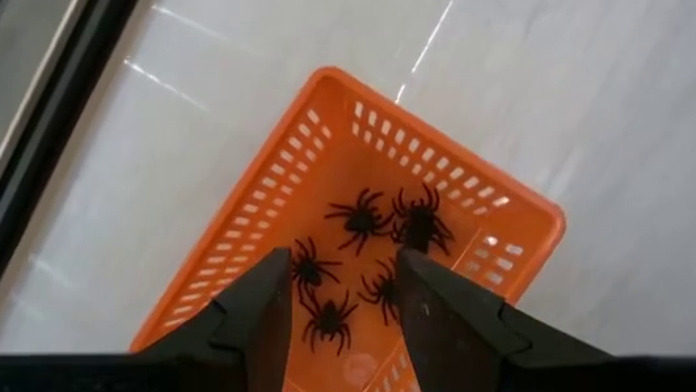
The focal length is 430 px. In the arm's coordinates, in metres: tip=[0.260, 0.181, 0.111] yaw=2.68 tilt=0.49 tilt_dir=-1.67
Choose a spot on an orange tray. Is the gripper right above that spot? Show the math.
Orange tray: pixel (264, 209)
Where the gripper would land: (366, 253)
Error right in the picture ~ -0.048 m
Error up in the picture ~ 0.022 m
Picture right, in the arm's axes = (cos(yaw), sin(yaw)) = (cos(2.68), sin(2.68)) = (-0.895, 0.445)
Picture up, in the arm's axes = (-sin(yaw), cos(yaw)) = (-0.445, -0.895)
Move = error right * picture right + error up * picture up = -0.048 * (-0.895, 0.445) + 0.022 * (-0.445, -0.895) = (0.033, -0.041) m
Target = tip + move = (0.260, 0.181) + (0.033, -0.041) = (0.293, 0.140) m
Length of the move = sqrt(0.033**2 + (-0.041)**2) = 0.053 m
Lined up (within 0.02 m)? 0.053 >= 0.02, so no
